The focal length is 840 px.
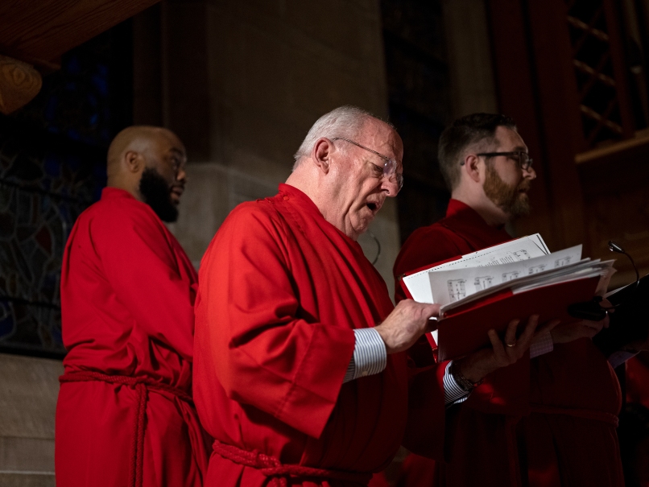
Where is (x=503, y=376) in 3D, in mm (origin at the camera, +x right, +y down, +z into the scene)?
(585, 433, 2734)

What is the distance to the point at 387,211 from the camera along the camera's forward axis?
581 cm

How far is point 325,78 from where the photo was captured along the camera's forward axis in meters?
5.71

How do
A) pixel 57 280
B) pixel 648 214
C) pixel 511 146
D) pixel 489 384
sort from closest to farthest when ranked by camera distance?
pixel 489 384 < pixel 511 146 < pixel 57 280 < pixel 648 214

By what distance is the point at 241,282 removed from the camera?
2.03m

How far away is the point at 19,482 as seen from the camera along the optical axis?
3.29 meters

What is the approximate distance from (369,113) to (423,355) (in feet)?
2.85

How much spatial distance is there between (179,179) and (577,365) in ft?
6.31

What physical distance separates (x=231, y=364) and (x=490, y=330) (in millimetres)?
756

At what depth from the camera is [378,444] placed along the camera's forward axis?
2.11 meters

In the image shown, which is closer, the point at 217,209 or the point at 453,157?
the point at 453,157

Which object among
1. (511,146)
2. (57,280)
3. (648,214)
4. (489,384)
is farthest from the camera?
(648,214)

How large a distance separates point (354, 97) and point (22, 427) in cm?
321

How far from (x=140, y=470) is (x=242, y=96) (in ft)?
9.25

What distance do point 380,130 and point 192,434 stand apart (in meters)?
1.24

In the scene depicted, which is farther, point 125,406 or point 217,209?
point 217,209

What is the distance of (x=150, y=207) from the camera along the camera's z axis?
11.3 ft

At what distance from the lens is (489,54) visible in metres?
7.70

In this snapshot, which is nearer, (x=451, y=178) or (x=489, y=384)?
(x=489, y=384)

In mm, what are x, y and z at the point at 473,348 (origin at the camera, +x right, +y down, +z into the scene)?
(426, 301, 2389)

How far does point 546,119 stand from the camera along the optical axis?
7062mm

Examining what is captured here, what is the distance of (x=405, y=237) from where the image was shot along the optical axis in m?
6.47

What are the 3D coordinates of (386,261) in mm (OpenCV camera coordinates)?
(414, 118, 5566)
